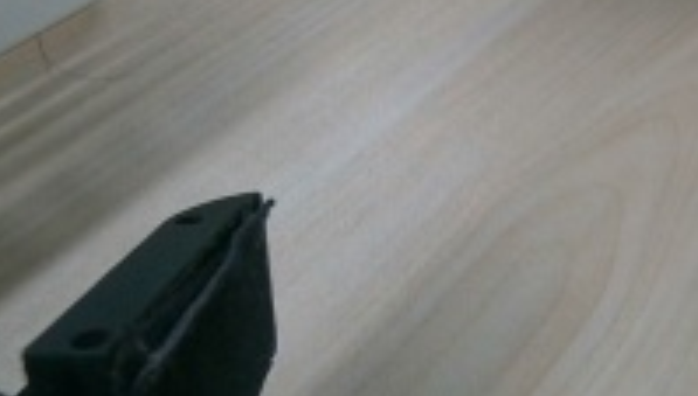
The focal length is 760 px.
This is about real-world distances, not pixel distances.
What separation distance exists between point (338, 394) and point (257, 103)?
0.215 ft

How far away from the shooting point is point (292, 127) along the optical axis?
170 millimetres

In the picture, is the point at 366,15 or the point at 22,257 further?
the point at 366,15

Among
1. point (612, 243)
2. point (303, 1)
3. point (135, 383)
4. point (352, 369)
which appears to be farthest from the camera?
point (303, 1)

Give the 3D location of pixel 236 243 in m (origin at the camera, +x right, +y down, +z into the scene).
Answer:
(-0.012, 0.005, 0.089)

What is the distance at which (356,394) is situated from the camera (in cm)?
14.4

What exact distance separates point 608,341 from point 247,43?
0.10 metres

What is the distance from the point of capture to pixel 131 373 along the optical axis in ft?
0.23

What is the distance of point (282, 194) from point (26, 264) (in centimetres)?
4.7

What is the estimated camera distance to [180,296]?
0.255 feet

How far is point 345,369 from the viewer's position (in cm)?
14.6

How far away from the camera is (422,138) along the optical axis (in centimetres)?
17.3

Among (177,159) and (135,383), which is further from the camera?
(177,159)

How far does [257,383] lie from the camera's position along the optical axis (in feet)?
0.31

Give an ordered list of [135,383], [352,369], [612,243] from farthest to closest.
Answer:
[612,243]
[352,369]
[135,383]

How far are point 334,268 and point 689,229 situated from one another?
0.280 ft

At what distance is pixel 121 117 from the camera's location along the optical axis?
0.543 ft

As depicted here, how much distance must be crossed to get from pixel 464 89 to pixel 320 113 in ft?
0.12

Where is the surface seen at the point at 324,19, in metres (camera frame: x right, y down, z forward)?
(-0.005, -0.043, 0.186)

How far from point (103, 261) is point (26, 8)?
0.05 metres

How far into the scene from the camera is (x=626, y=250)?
167 mm

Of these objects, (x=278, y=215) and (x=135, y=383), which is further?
(x=278, y=215)

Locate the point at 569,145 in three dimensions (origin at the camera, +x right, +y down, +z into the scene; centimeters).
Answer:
(5.3, -1.3, 17.9)
